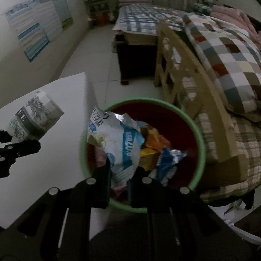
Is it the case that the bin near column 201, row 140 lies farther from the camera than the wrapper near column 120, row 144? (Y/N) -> Y
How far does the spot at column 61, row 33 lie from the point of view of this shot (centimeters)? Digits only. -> 96.6
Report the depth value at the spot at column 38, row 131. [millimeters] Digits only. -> 121
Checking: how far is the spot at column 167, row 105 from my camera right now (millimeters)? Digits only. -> 268
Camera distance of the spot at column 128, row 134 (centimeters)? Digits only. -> 10.5
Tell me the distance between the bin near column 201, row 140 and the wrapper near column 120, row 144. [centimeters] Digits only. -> 18.8
